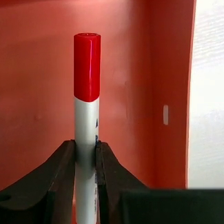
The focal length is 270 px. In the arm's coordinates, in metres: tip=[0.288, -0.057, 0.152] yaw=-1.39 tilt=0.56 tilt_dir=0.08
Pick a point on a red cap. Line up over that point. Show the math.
Red cap: at (87, 79)
Where the gripper would land: (84, 146)
Gap right in the image ≈ 0.001 m
Gap up in the image ≈ 0.041 m
Image right, in the arm's axes = (cos(yaw), sin(yaw)) = (cos(-1.39), sin(-1.39)) = (0.180, -0.984)
Image up, in the arm's axes = (-sin(yaw), cos(yaw)) = (0.984, 0.180)
Move = gap right × image right + gap up × image up = 0.001 × (0.180, -0.984) + 0.041 × (0.984, 0.180) = (0.041, 0.006) m
New position = tip + move = (0.288, -0.057) + (0.041, 0.006) = (0.329, -0.051) m
Length of the move = √(0.041² + 0.006²) = 0.041 m
Lined up before moving (within 0.02 m)? 0.041 ≥ 0.02, so no
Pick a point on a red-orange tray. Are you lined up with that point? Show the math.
Red-orange tray: at (5, 100)
Where the gripper would land: (84, 146)
Gap right in the image ≈ -0.059 m
Gap up in the image ≈ 0.010 m
Image right, in the arm's axes = (cos(yaw), sin(yaw)) = (cos(-1.39), sin(-1.39)) = (0.180, -0.984)
Image up, in the arm's axes = (-sin(yaw), cos(yaw)) = (0.984, 0.180)
Move = gap right × image right + gap up × image up = -0.059 × (0.180, -0.984) + 0.010 × (0.984, 0.180) = (-0.001, 0.060) m
New position = tip + move = (0.288, -0.057) + (-0.001, 0.060) = (0.287, 0.003) m
Length of the move = √((-0.001)² + 0.060²) = 0.060 m
Lined up (within 0.02 m)? 0.060 ≥ 0.02, so no
